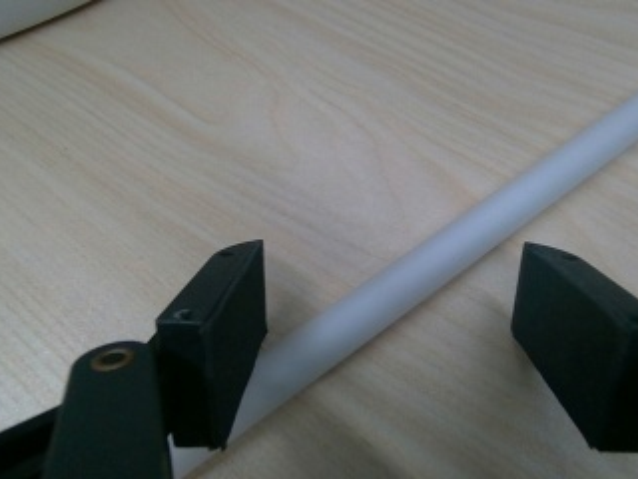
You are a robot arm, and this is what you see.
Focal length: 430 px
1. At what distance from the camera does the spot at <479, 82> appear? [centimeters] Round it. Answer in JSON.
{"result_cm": 14}
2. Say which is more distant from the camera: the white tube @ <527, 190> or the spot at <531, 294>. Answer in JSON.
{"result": "white tube @ <527, 190>"}
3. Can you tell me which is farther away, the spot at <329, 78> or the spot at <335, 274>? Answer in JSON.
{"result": "spot at <329, 78>"}
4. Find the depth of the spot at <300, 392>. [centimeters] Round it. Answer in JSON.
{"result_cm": 10}
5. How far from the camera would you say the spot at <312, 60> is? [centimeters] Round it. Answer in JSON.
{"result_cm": 15}
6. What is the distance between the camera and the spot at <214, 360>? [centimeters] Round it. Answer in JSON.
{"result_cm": 6}
